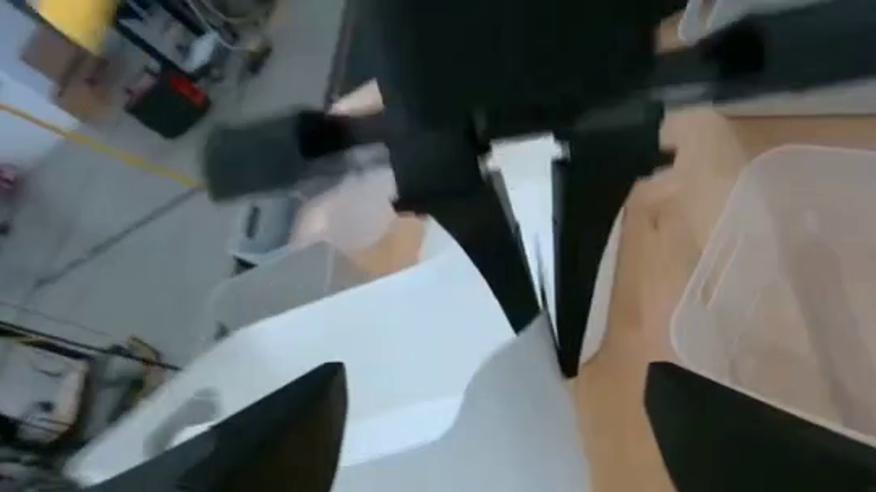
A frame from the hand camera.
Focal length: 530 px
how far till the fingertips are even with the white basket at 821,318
About 19.5 cm, forward only.
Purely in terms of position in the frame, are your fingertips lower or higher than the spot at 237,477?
The fingertips are higher in the frame.
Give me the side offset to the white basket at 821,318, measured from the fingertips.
About 20.9 cm right.
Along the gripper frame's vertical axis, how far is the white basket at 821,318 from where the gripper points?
You'd move 6.3 cm down.
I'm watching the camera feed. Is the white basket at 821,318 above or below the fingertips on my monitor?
In the picture, the white basket at 821,318 is above the fingertips.
